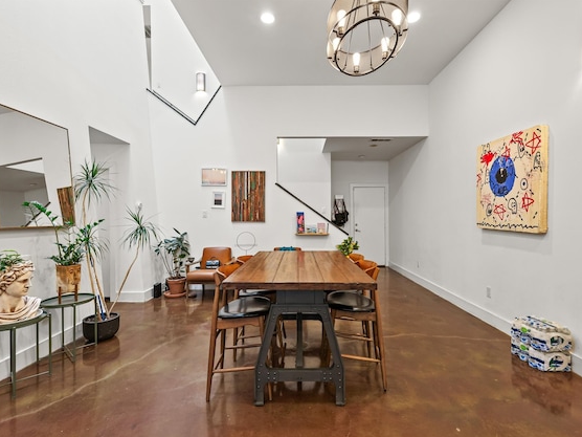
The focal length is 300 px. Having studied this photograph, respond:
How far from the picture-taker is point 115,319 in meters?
3.14

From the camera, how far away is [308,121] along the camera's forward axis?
5.08 metres

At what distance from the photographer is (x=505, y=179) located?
2991 millimetres

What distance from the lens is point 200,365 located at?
100.0 inches

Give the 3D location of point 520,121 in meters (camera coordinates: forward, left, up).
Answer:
(2.88, -2.29, 0.97)

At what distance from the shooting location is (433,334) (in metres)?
3.10

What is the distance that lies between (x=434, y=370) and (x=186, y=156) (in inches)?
184

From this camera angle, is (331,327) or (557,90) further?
(557,90)

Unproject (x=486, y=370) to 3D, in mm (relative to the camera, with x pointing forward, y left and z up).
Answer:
(2363, -1584, -1228)

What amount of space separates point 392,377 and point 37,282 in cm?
319

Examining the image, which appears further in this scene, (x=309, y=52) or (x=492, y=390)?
(x=309, y=52)

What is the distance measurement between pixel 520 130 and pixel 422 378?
2533 mm

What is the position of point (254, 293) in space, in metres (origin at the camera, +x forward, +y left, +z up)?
(2.83, 0.34, -0.71)

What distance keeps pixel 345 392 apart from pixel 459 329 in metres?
1.84

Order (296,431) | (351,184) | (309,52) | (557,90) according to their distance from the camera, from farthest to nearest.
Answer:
(351,184) > (309,52) > (557,90) > (296,431)

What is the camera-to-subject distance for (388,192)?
7.03 meters

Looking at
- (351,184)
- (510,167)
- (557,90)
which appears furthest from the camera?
(351,184)

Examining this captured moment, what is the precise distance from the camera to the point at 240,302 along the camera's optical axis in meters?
2.37

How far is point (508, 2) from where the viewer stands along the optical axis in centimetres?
301

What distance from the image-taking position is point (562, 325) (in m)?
2.43

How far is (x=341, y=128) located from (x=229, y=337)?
3.70 m

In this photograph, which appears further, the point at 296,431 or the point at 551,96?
the point at 551,96

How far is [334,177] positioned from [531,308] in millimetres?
4914
